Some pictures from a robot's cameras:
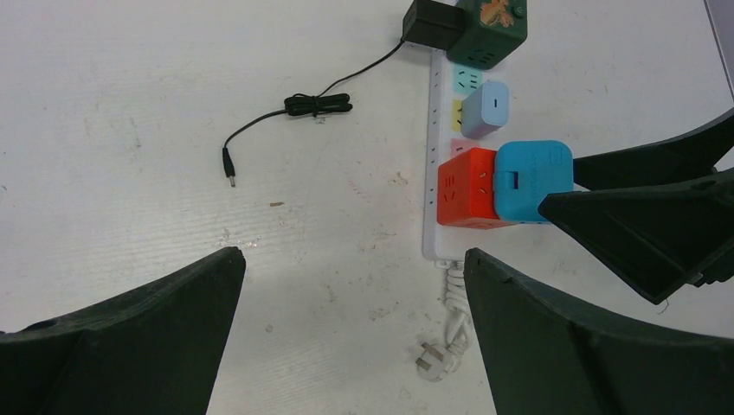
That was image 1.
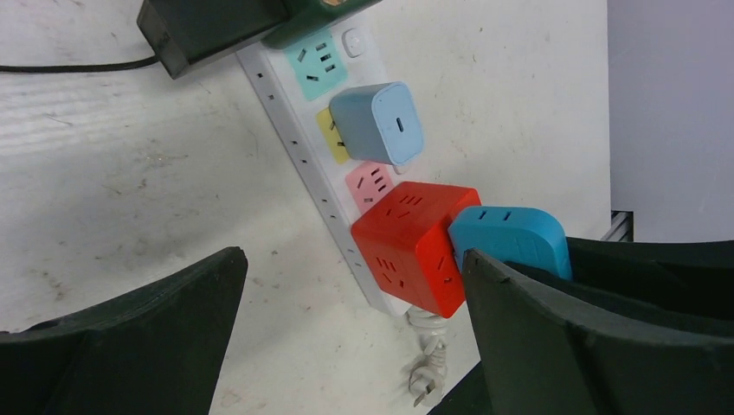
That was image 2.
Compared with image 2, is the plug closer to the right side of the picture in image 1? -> yes
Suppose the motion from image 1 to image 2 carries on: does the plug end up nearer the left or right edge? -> left
